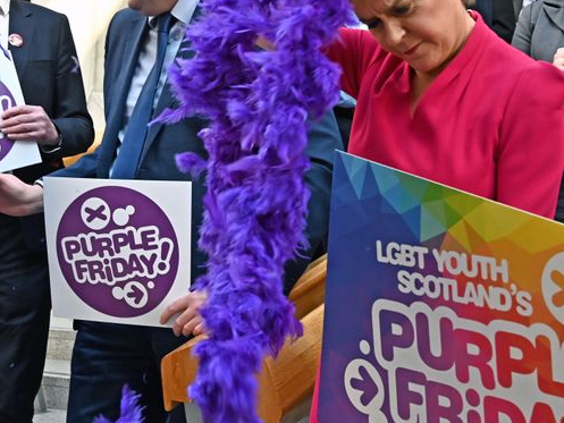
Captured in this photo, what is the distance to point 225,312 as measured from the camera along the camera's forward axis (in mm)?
1793

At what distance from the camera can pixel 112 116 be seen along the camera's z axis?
307cm

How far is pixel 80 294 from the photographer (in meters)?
2.81

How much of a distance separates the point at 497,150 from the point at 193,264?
1.04 meters

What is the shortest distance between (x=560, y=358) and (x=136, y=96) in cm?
174

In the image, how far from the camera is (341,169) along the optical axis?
1830mm

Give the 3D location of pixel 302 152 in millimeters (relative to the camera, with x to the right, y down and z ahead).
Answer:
(34, -97, 1876)

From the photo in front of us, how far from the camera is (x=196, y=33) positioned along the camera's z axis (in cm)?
203

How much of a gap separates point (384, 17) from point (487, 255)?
0.49 m

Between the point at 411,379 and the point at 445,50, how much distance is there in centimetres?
59

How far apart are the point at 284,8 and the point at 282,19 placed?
0.02 meters

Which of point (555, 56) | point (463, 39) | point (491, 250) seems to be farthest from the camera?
point (555, 56)

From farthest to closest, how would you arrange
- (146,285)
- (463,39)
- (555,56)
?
(555,56) > (146,285) > (463,39)

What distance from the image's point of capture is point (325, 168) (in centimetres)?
255

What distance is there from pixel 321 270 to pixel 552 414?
0.94 metres

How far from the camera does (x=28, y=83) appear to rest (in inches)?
162

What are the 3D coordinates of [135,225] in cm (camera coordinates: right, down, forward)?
(-33, 3, 268)

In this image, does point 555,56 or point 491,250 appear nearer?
point 491,250

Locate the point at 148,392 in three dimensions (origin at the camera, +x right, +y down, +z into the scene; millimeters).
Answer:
(-341, 465, 3002)

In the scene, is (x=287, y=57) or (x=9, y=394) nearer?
(x=287, y=57)

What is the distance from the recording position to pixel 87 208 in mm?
2783

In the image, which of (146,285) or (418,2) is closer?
(418,2)

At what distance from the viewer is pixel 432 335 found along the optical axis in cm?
176
